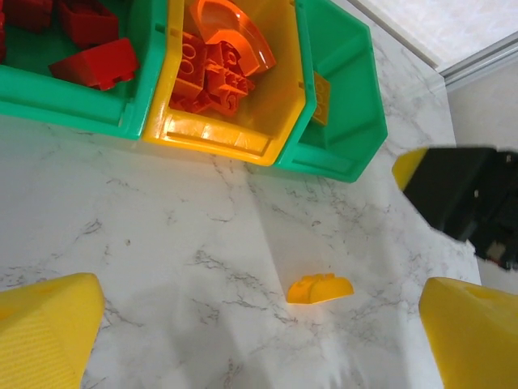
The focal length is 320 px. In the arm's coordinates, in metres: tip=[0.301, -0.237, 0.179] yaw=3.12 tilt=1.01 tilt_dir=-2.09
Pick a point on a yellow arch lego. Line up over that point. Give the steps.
Yellow arch lego: pixel (320, 288)
Spot straight below the gripper: (118, 293)
Offset right in the image ≈ 0.169 m
Offset up in the image ≈ 0.009 m
Image right, in the arm's axes = (cos(yaw), sin(yaw)) = (cos(3.12), sin(3.12)) = (-1.000, 0.022)
Image up, in the arm's axes = (-sin(yaw), cos(yaw)) = (-0.022, -1.000)
Move = offset right × image right + offset up × image up = 0.169 × (-1.000, 0.022) + 0.009 × (-0.022, -1.000) = (-0.169, -0.005) m
Goal = tip + move = (0.301, -0.237) + (-0.169, -0.005) = (0.132, -0.242) m
Distance to move = √((-0.169)² + (-0.005)²) = 0.169 m
Lined up to begin with (within 0.02 m)? 0.169 ≥ 0.02, so no
